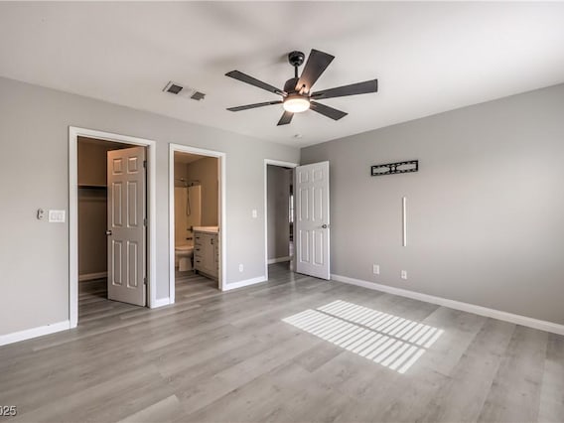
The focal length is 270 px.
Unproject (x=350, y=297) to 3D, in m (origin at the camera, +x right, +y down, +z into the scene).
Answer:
(0.98, 1.25, 3.91)

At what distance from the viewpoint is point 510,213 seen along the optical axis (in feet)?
10.1

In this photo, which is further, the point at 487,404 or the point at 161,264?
the point at 161,264

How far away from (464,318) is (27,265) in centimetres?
476

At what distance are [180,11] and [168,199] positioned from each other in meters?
2.42

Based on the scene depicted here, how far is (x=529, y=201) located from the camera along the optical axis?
9.74 feet

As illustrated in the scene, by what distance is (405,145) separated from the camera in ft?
12.9

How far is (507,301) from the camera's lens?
3.10m

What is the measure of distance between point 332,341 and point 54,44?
3.46m

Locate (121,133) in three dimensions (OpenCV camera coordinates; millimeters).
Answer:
(-1965, -953, 3246)

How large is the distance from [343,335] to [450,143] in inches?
109

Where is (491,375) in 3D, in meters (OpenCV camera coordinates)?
(1.60, 1.26, 2.08)

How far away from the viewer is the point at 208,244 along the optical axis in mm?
5029

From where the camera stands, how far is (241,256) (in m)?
4.51

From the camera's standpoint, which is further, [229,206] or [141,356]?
[229,206]

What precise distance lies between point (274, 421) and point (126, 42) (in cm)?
286

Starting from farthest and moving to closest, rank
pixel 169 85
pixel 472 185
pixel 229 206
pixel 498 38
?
pixel 229 206 > pixel 472 185 > pixel 169 85 > pixel 498 38

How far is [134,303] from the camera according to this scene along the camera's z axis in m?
3.57

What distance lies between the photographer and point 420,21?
1.88 metres

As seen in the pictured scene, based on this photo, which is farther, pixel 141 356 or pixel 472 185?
pixel 472 185

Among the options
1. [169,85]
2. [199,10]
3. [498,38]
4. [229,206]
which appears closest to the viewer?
[199,10]

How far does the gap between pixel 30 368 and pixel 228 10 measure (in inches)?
122

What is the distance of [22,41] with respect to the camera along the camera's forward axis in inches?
79.4
